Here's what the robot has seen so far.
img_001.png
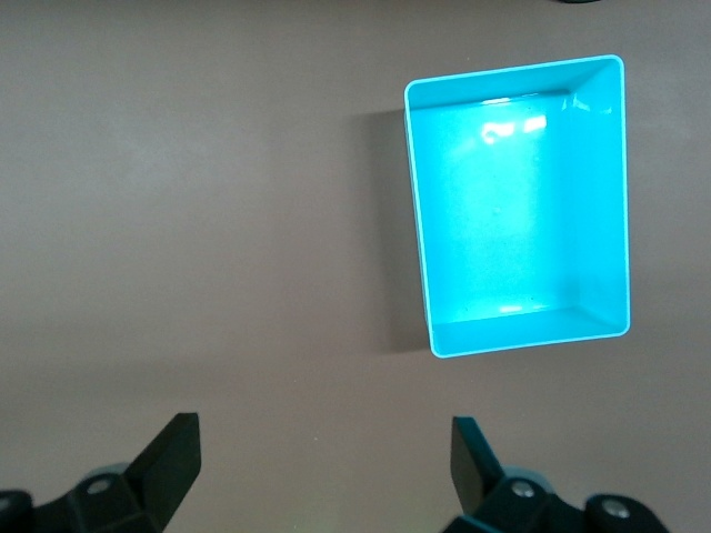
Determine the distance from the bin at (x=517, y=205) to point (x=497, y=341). 7.5 inches
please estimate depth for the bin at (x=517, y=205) 23.1 inches
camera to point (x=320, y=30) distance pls 21.7 inches
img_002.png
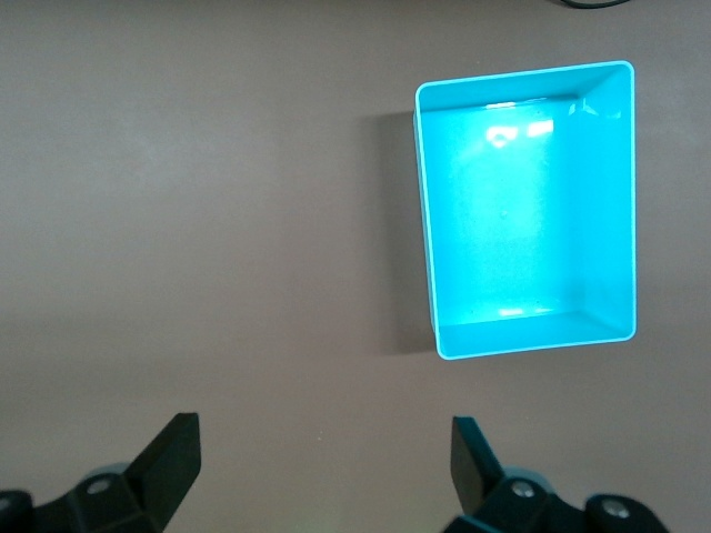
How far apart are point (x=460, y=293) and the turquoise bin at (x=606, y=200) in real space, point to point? 8.6 inches
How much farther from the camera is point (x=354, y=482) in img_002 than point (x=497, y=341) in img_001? 4.7 inches
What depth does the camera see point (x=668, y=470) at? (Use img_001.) 25.6 inches
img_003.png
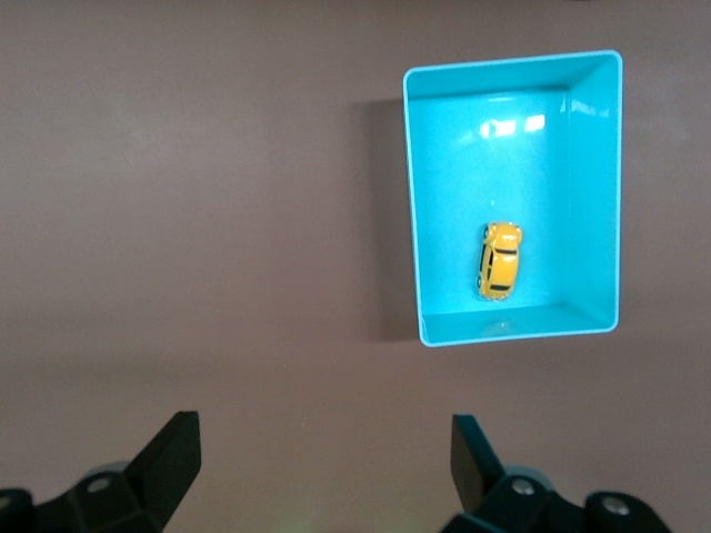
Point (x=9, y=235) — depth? 23.7 inches
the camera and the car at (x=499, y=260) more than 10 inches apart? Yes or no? yes
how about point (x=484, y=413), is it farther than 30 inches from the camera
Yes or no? no
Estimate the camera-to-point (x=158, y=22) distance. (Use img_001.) 21.6 inches
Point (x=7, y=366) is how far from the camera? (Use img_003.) 25.0 inches
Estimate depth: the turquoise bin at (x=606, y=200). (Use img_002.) 20.9 inches
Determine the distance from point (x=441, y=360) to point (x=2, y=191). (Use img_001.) 25.8 inches
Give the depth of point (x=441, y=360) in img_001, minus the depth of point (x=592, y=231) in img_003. 3.3 inches
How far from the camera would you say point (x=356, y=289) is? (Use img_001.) 23.9 inches
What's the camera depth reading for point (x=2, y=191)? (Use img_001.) 23.0 inches
